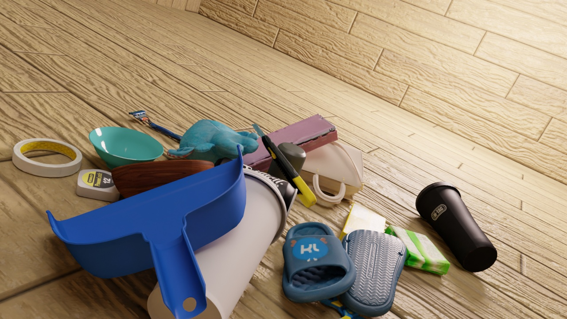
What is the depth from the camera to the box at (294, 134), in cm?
87.9
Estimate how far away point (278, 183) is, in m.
0.662
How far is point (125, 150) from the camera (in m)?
0.676
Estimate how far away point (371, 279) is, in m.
0.610
